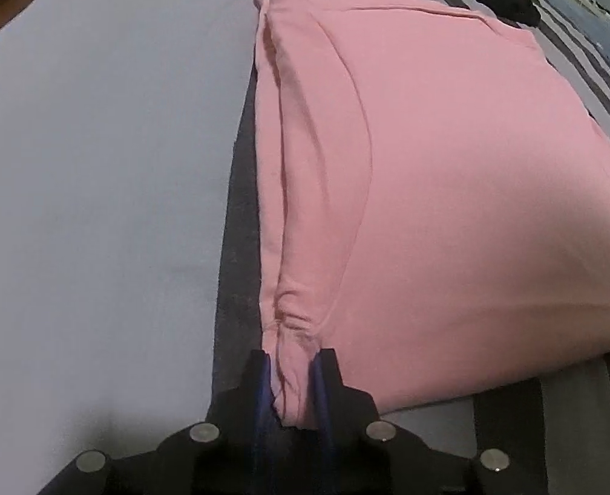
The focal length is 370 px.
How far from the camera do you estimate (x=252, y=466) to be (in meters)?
0.070

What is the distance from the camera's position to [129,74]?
199mm

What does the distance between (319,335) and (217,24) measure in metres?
0.242

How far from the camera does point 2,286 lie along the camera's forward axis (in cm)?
12.1

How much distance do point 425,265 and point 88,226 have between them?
0.142 m

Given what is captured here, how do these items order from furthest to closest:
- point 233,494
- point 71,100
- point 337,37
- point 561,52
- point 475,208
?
point 561,52
point 337,37
point 71,100
point 475,208
point 233,494

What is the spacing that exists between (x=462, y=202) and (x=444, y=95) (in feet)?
0.278

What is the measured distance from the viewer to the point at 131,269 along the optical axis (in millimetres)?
136

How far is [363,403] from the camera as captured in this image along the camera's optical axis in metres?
0.093

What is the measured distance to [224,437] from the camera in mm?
75

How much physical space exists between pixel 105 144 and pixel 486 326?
19.7 centimetres

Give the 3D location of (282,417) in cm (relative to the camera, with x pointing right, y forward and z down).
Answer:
(-0.7, 11.6, 5.7)

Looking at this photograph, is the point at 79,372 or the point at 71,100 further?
the point at 71,100

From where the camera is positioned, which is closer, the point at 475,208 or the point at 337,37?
the point at 475,208

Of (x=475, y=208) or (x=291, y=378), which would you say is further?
(x=475, y=208)

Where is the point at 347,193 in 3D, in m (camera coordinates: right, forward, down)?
(0.017, 0.150, -0.022)

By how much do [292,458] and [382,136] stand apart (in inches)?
5.62

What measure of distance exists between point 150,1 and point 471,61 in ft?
0.902

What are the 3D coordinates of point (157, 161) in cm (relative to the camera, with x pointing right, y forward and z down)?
(-7.0, 16.5, -4.1)

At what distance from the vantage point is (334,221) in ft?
0.473

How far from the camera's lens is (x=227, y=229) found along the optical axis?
5.97 inches

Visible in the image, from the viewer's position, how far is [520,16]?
1.308 feet

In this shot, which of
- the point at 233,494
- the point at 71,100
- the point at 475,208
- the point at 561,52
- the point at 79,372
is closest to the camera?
the point at 233,494
